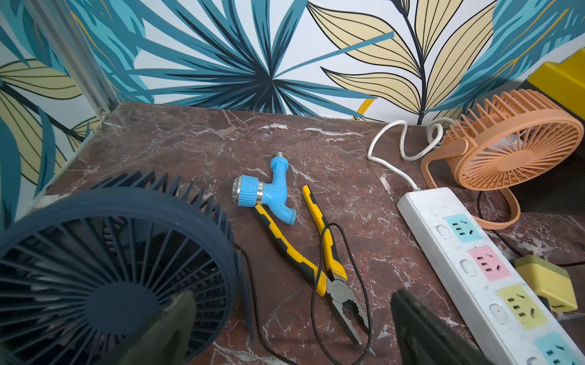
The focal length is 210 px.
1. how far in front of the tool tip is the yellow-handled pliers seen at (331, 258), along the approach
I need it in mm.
The fingertips would come level with the yellow-handled pliers seen at (331, 258) after a forward move of 108 mm.
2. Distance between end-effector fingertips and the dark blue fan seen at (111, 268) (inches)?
Measured from the fingertips, the dark blue fan seen at (111, 268) is 4.2 in away.
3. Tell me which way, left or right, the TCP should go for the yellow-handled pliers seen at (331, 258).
The yellow-handled pliers seen at (331, 258) lies to the gripper's right.
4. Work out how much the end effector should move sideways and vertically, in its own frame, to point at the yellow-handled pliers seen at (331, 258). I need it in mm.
To center the yellow-handled pliers seen at (331, 258) on the tool axis, the gripper moves 45 mm to the right and 89 mm down.
